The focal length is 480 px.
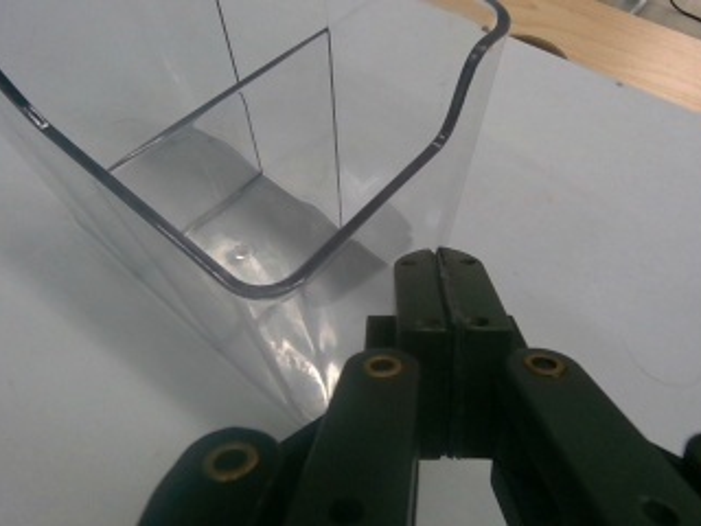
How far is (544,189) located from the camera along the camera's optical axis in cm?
18.4

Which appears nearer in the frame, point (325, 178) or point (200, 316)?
point (200, 316)

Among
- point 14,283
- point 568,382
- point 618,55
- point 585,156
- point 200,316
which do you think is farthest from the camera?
point 618,55

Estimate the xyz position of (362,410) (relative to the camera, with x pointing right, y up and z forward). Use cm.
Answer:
(0.2, -1.9, 6.2)

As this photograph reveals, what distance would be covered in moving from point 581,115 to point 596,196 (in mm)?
47

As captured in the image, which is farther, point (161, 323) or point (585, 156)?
point (585, 156)

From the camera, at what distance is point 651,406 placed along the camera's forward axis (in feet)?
0.452

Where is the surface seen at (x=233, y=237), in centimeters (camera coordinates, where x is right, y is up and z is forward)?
(-4.3, 0.9, 18.0)

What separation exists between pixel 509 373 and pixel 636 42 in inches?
10.94

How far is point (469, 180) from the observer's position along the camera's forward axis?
0.614 ft

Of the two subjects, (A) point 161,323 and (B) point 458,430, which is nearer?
(B) point 458,430

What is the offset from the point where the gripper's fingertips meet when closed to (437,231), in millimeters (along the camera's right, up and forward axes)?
(13, 18, 62)

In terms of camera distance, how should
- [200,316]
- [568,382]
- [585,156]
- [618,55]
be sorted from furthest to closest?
[618,55]
[585,156]
[200,316]
[568,382]

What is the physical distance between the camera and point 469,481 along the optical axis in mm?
128

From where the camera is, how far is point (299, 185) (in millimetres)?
194

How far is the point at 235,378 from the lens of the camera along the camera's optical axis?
0.148m

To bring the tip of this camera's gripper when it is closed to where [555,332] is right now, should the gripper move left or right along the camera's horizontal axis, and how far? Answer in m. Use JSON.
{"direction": "right", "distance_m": 0.049}

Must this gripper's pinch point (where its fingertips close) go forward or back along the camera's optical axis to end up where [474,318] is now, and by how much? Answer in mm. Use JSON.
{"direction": "back", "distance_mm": 33}

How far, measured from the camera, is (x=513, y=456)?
6.8cm

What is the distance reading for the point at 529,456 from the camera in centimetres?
6.2

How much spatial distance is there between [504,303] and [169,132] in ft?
0.515

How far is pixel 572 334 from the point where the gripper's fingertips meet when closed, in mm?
70

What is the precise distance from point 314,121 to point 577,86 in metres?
0.124

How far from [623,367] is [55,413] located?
0.566ft

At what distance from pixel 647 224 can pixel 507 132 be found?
0.068 meters

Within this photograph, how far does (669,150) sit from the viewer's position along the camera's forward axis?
19.2cm

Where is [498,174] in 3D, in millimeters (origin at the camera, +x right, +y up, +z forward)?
(60, 36, 189)
